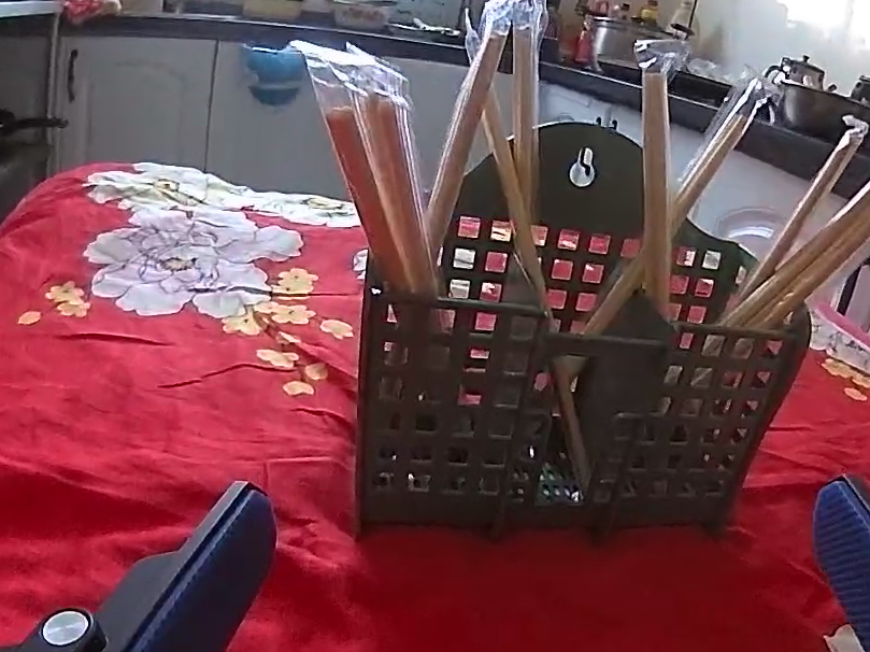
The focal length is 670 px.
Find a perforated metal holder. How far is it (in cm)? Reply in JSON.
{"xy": [460, 440], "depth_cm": 24.8}
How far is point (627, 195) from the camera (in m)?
0.294
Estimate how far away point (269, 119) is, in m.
1.483
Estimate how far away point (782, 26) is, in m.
1.581
